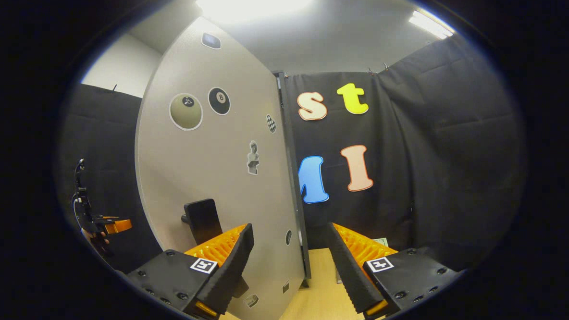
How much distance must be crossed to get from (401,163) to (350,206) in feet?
1.342

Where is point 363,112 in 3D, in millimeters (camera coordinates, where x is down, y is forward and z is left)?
(-333, 819, -484)

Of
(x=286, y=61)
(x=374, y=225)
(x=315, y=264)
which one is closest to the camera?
(x=315, y=264)

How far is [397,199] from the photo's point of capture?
27.21 inches

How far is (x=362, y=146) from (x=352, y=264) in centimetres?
84.2

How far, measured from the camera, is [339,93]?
85.7 cm

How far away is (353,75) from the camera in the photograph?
2.848 ft

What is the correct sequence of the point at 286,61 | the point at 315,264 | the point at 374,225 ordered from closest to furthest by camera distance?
the point at 315,264 → the point at 374,225 → the point at 286,61

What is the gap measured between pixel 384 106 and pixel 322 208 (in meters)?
0.805

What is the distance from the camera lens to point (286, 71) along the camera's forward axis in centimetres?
92.2

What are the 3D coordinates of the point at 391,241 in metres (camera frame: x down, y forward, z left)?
(0.592, 0.672, -0.678)

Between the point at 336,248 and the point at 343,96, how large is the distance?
982mm

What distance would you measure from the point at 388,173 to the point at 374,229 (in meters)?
0.396

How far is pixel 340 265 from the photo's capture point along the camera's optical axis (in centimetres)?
8.9

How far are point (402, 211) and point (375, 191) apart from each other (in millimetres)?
241

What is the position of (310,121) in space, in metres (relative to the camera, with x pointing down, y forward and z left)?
(-0.249, 0.840, -0.148)

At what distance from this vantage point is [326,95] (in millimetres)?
860

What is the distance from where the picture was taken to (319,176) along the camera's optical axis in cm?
77.4

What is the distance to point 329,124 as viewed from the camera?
830 millimetres

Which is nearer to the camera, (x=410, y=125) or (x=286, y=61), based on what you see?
(x=410, y=125)

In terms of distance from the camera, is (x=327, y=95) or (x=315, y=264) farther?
(x=327, y=95)

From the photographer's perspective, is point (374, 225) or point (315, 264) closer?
point (315, 264)

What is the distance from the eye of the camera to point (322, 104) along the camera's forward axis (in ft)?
2.774
